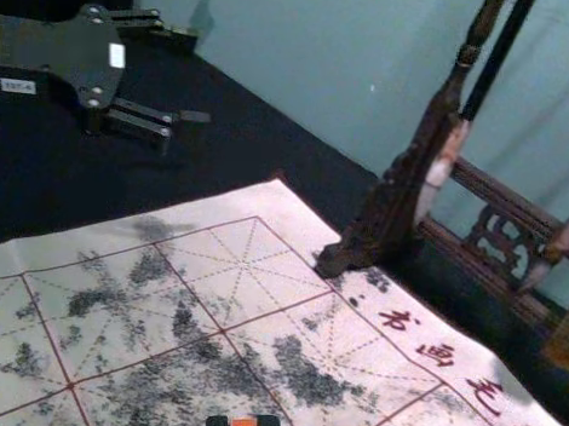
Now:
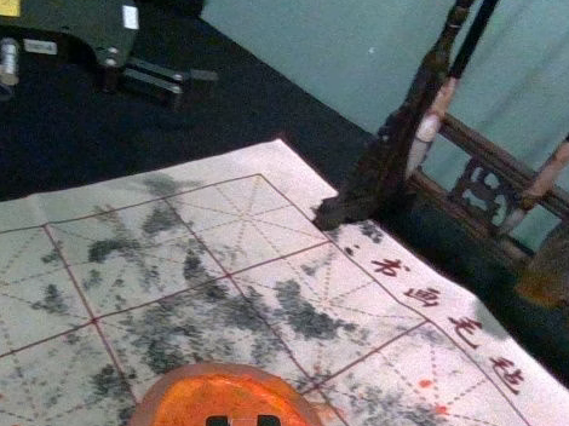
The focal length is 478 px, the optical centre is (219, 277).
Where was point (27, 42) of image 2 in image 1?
[3, 82]
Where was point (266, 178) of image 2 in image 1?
[264, 221]
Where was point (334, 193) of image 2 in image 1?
[337, 238]
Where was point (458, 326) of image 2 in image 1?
[477, 389]
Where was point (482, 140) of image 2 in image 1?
[499, 187]
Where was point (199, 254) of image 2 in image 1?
[190, 307]
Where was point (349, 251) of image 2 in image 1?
[354, 302]
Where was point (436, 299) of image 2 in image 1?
[451, 357]
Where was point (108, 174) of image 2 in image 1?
[95, 218]
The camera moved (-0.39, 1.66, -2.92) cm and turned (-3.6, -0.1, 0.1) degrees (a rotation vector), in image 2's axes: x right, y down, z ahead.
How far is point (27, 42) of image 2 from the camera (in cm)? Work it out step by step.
Same point in image 1: (3, 82)
Lens distortion: small
With the camera's turn undone = (3, 82) rotated by (3.6, 0.1, -0.1) degrees = (-2, 47)
Shift in x = -2 - 27 = -29 px
Pixels from centre = -2 - 219 = -221 px
Depth = (focal length · move right - pixels from centre · move ahead) / shift = (478 · (-0.39) - (-221) · (-2.92)) / (-29) = (-186.42 - 645.32) / (-29) = -831.74 / (-29) = 28.7 cm
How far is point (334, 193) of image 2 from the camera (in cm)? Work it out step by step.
Same point in image 1: (337, 238)
Lens distortion: small
With the camera's turn undone = (337, 238) rotated by (3.6, 0.1, -0.1) degrees = (339, 207)
Shift in y = 207 - 193 = 14 px
Pixels from centre = 207 - 277 = -70 px
Depth = (focal length · move down - pixels from centre · move ahead) / shift = (478 · 1.66 - (-70) · (-2.92)) / 14 = (793.48 - 204.4) / 14 = 589.08 / 14 = 42.1 cm
